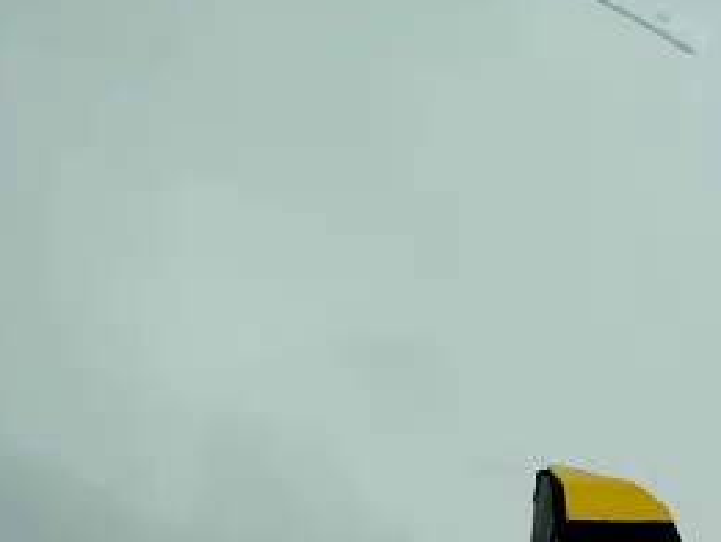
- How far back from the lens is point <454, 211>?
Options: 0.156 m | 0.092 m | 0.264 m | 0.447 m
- 0.264 m
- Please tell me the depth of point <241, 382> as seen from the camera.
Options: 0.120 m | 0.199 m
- 0.199 m
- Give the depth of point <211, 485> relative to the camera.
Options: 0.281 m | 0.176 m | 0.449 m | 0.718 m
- 0.176 m
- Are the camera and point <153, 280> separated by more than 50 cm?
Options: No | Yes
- No
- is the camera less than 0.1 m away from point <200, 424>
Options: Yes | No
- No
